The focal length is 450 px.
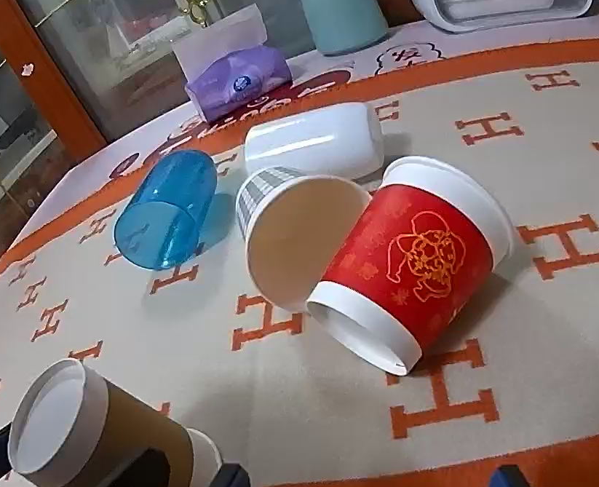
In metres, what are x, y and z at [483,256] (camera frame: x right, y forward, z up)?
(0.075, 0.174, -0.003)

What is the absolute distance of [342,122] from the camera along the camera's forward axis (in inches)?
11.76

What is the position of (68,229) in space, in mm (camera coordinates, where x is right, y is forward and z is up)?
(-326, 571, 37)

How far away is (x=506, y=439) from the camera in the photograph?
145 millimetres

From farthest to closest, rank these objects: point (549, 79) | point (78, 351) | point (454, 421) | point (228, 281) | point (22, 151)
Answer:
point (22, 151) → point (549, 79) → point (78, 351) → point (228, 281) → point (454, 421)

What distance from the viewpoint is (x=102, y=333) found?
32.8 cm

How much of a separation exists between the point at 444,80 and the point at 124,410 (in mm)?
411

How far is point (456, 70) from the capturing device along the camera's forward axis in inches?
17.05

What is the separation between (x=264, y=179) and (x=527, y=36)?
435 millimetres

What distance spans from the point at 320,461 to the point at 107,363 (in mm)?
194

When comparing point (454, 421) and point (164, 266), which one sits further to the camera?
point (164, 266)

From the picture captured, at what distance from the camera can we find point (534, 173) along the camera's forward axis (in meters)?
0.259

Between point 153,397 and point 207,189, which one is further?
point 207,189

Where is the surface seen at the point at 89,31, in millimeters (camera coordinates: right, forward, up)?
(-420, 745, 441)

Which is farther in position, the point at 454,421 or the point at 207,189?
the point at 207,189

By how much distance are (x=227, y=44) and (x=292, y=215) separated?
46.7cm

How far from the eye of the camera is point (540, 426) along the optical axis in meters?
0.143

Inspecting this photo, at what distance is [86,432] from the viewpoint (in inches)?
5.38

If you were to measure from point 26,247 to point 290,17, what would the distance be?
0.587 m

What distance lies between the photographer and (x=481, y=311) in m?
0.197

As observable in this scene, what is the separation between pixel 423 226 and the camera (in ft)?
0.559

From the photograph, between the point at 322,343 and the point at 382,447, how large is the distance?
68 millimetres

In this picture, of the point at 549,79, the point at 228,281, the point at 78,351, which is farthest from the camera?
the point at 549,79
